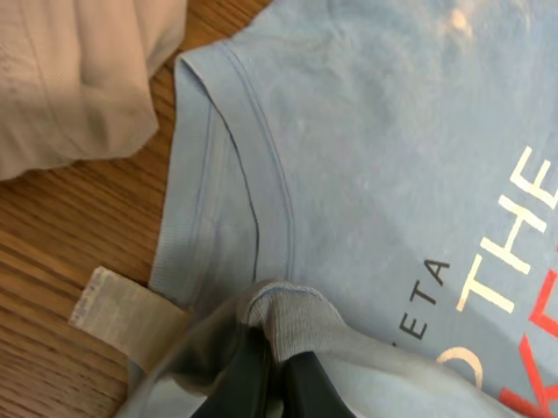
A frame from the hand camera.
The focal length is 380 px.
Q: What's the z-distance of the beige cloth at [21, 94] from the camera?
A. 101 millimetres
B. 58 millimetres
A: A
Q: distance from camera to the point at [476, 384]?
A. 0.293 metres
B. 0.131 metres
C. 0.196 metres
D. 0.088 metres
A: C
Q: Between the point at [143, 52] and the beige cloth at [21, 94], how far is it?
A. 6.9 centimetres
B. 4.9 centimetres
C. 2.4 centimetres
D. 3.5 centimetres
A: B
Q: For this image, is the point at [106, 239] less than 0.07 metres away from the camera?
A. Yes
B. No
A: B
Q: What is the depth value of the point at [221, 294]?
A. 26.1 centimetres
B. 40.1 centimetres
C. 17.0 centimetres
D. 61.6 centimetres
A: C
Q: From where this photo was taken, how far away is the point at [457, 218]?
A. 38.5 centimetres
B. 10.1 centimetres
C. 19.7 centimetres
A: C
